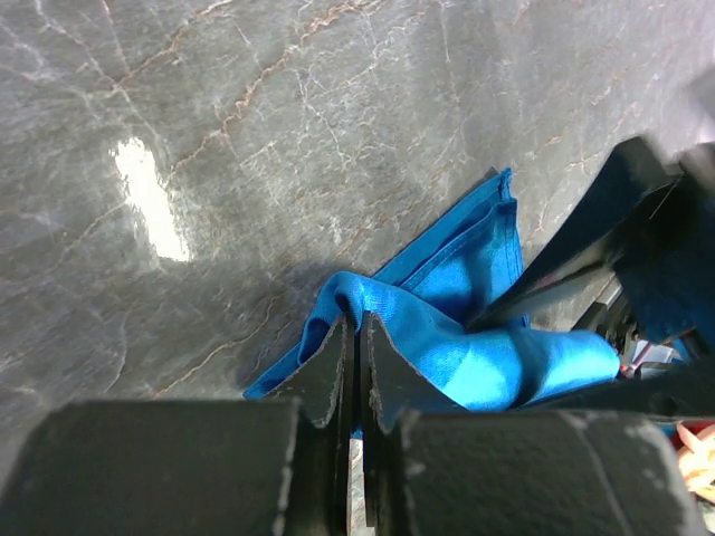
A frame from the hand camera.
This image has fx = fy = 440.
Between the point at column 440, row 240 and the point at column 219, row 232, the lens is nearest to the point at column 219, row 232.
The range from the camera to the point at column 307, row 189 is 5.7 in.
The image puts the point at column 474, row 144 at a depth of 8.2 in.
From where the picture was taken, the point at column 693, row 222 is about 5.7 in away.
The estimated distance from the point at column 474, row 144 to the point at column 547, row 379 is 4.7 in.
